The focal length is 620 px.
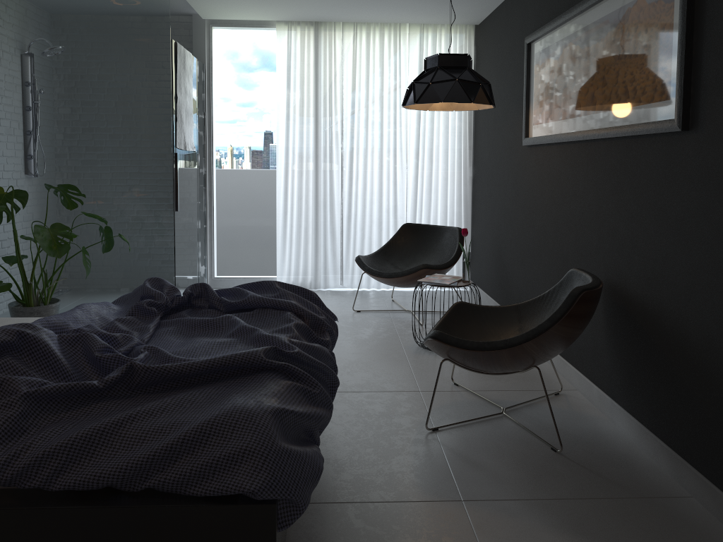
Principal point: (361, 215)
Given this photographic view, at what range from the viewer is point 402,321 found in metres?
4.78

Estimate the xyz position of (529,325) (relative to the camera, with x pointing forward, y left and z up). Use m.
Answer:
(3.19, -0.86, -0.56)

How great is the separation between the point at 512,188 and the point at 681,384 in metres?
2.38

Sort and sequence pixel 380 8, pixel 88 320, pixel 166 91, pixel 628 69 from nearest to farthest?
pixel 88 320, pixel 628 69, pixel 166 91, pixel 380 8

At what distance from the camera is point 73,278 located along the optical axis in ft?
15.4

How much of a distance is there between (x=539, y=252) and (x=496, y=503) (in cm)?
206

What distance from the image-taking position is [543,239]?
3931mm

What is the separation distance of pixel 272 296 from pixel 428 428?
92 cm

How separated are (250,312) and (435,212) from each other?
3.54m

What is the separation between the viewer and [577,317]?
262 cm

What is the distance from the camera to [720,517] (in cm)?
212

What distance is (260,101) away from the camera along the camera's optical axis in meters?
5.87

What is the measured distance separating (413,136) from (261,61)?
1.59m

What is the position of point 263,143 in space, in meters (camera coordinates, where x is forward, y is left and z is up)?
(5.91, 0.93, 0.68)

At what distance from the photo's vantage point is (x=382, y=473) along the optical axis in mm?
2424

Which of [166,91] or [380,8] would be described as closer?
[166,91]

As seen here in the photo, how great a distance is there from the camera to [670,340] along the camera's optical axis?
2453mm

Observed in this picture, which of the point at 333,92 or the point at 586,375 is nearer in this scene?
the point at 586,375

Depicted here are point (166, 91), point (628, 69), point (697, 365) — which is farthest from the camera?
point (166, 91)

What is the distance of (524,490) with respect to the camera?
231cm

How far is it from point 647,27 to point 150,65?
134 inches

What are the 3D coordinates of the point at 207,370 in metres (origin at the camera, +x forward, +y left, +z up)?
(1.94, 0.48, -0.48)

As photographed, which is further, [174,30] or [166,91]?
[174,30]
